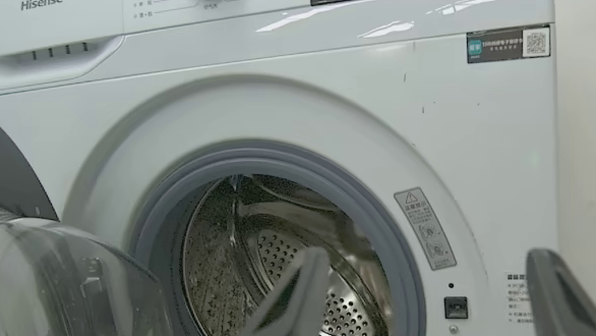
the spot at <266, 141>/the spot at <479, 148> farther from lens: The spot at <266, 141>
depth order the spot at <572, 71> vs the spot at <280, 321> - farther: The spot at <572, 71>
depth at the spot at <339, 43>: 18 in
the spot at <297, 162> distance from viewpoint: 20 in
